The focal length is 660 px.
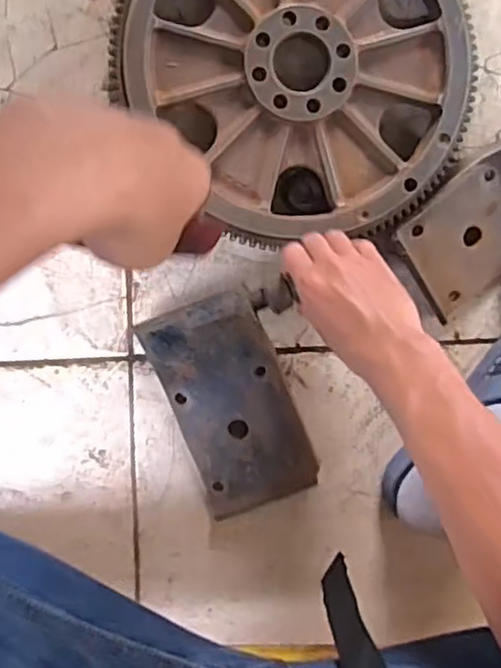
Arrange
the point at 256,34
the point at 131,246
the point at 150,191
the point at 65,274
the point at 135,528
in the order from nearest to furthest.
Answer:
the point at 150,191, the point at 131,246, the point at 256,34, the point at 65,274, the point at 135,528

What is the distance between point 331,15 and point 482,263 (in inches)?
10.72

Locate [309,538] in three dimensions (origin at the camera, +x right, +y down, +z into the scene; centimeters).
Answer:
(5.7, 19.5, 68.6)

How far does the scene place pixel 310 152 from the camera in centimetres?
56.8

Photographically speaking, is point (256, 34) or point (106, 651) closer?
point (106, 651)

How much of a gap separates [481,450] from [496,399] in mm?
242

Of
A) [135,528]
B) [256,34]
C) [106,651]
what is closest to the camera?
[106,651]

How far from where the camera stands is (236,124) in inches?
21.72

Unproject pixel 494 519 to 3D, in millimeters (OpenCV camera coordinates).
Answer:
(119, 88, 344)

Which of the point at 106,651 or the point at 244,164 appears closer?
the point at 106,651

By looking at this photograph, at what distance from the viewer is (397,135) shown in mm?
611

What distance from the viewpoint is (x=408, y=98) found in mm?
567

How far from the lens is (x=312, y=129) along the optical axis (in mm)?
559

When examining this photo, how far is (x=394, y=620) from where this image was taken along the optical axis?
68.7 cm

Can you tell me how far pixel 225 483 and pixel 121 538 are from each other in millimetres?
113

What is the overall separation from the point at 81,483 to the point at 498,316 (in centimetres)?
43.3

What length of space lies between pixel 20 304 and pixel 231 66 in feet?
0.928

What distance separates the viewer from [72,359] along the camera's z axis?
2.004 feet

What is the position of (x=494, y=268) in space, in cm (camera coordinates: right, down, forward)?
(23.4, -6.6, 63.6)

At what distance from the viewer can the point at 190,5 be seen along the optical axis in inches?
21.62

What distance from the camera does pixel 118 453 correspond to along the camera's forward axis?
2.089 ft

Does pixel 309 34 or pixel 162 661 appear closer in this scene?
pixel 162 661

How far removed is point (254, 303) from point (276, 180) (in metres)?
0.110
